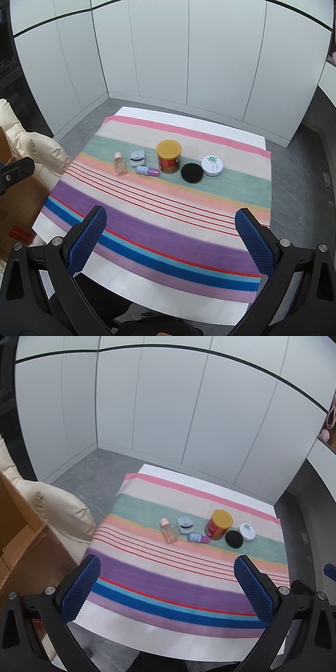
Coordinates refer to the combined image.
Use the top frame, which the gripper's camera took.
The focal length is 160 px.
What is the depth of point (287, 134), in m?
0.973
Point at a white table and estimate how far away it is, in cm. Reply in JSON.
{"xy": [168, 297], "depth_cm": 21.7}
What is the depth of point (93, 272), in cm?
24.2
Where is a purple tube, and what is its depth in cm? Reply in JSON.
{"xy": [148, 170], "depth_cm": 37.8}
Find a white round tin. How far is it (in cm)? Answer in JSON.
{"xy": [212, 166], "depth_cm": 38.2}
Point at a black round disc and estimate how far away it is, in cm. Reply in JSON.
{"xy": [192, 173], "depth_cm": 38.1}
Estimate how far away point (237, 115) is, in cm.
109.9
